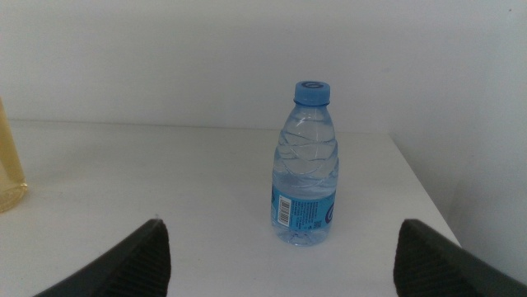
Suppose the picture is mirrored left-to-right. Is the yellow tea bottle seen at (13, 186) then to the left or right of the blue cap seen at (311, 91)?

right

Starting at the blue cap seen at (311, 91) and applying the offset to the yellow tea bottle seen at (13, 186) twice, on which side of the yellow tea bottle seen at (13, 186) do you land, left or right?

left

